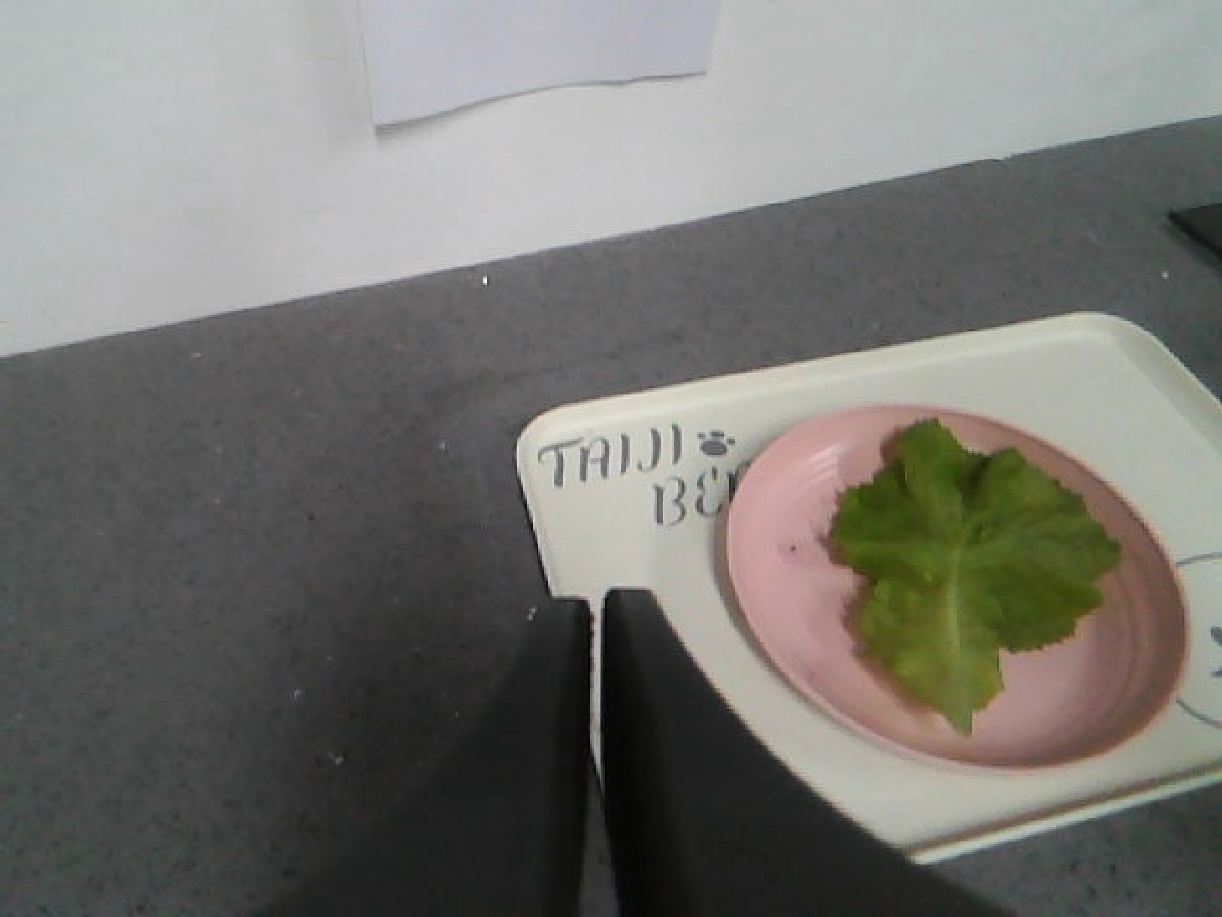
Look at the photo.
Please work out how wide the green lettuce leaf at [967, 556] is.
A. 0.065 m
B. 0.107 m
B

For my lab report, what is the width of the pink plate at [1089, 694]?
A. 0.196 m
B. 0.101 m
A

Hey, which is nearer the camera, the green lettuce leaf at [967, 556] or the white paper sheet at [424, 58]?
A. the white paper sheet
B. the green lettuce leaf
B

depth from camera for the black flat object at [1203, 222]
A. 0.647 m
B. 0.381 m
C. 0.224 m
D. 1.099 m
A

